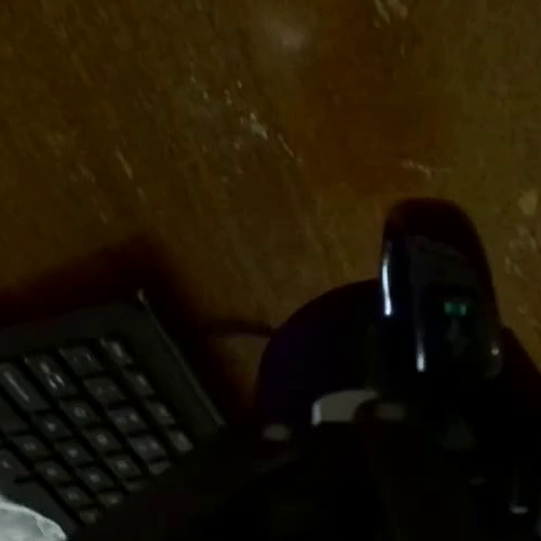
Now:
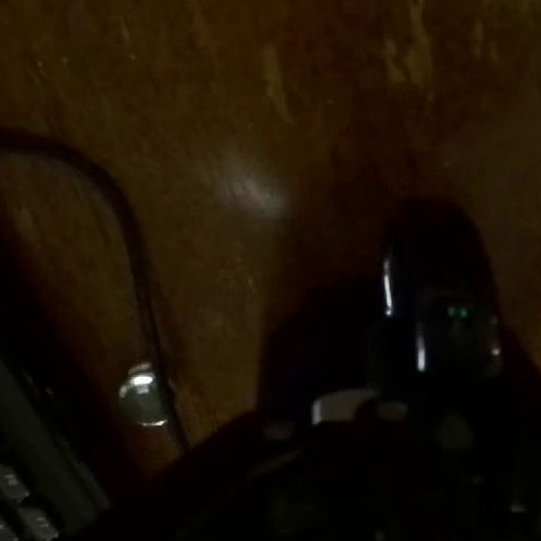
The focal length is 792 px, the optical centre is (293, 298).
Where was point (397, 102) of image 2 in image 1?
hidden
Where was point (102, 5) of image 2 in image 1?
[291, 261]
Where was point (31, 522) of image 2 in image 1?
hidden
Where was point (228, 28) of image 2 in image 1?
[362, 267]
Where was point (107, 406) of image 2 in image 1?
hidden
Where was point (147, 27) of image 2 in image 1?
[316, 269]
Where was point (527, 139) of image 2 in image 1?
[540, 311]
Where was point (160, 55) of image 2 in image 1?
[323, 282]
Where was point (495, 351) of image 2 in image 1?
on the gripper
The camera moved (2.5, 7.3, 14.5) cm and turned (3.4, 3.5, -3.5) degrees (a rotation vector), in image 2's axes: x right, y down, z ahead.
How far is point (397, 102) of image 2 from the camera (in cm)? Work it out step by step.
Match in image 1: hidden, so can't triangulate
Estimated depth ≈ 19.9 cm
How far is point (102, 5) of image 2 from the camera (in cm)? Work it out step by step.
Match in image 1: (291, 261)
Lens distortion: small
With the camera's turn undone = (291, 261) rotated by (-3.4, -3.5, 3.5) degrees = (243, 306)
Disparity in y = 306 - 5 = 301 px
Pixels from centre = 306 - 298 = 8 px
Depth = (focal length · move down - pixels from centre · move ahead) / disparity = (792 · 7.3 - 8 · 14.5) / 301 = (5781.6 - 116) / 301 = 5665.6 / 301 = 18.8 cm
